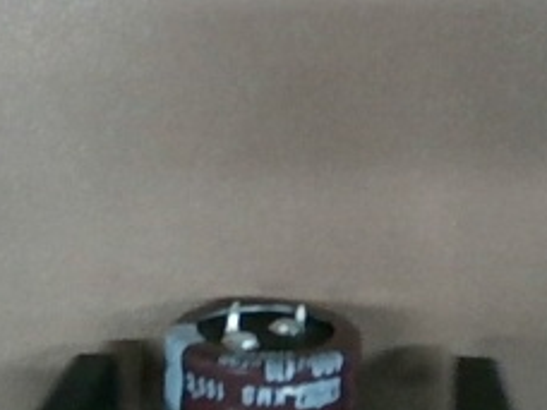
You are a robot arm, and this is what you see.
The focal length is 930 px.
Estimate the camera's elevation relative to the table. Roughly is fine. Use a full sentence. The lens's height over the table is 16 cm.
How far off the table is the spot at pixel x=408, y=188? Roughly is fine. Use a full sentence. The spot at pixel x=408, y=188 is 0 cm above the table.
